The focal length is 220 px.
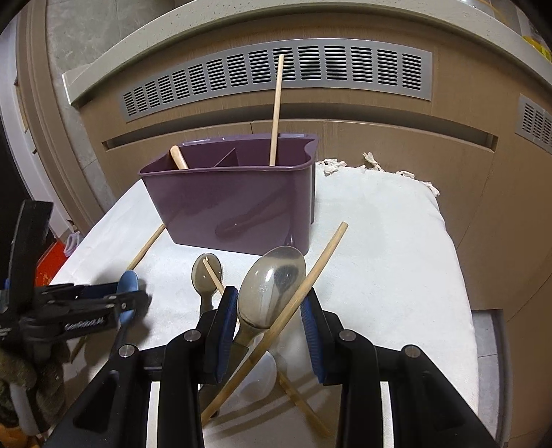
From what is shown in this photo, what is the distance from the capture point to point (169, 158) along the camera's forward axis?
9.97 inches

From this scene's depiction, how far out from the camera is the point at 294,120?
1.083 feet

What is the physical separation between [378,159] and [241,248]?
26.0 cm

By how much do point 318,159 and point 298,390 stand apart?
1.081 feet

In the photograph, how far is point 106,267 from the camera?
24.9cm

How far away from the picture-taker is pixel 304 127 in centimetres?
33.2

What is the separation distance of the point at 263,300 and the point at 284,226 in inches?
4.12

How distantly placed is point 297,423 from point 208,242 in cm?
20.6

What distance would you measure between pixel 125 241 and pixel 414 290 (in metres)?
0.384

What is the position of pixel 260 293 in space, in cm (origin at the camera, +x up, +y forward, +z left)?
(-3.6, 11.1, 0.8)

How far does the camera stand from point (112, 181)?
1.742ft

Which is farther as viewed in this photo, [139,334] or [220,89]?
[220,89]

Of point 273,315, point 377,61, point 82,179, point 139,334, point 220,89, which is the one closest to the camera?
point 273,315

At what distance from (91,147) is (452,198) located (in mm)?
886

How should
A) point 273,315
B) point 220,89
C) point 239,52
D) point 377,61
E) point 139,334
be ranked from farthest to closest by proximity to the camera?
point 220,89 → point 239,52 → point 377,61 → point 139,334 → point 273,315

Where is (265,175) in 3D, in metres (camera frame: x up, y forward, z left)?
(0.039, 0.175, 0.008)

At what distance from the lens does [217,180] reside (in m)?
0.188

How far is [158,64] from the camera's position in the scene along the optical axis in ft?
0.961

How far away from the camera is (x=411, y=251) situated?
21.9cm

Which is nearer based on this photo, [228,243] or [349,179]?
[228,243]

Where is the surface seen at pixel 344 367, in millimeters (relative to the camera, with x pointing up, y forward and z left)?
(-49, 63, -24)

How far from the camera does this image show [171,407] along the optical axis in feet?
0.133
